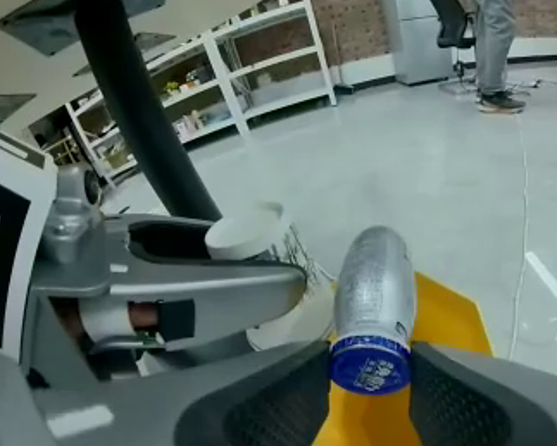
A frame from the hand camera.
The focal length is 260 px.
Input: Using depth, how far is point (281, 40) from point (454, 198)?
1) 7.84 m 2) 2.83 m 3) 1.70 m 4) 4.71 m
Output: 2
Input: Between point (169, 228) and point (454, 198), how much farther out is the latter?
1) 0.56 m 2) 1.18 m 3) 0.26 m 4) 2.48 m
Output: 1
Input: Where along the depth axis is point (312, 74), counting from the camera?
1) 2.81 m 2) 4.10 m
Output: 1
Input: Work out how far point (292, 145) is from the camera's viewpoint.
1) 3.17 m 2) 1.82 m 3) 5.55 m
Output: 2
Input: I'd like the distance from the camera to point (373, 6).
1) 2.26 m 2) 5.19 m 3) 3.43 m
Output: 1
Input: depth of point (281, 40)
1) 2.67 m 2) 15.24 m 3) 4.77 m 4) 8.53 m
Output: 1
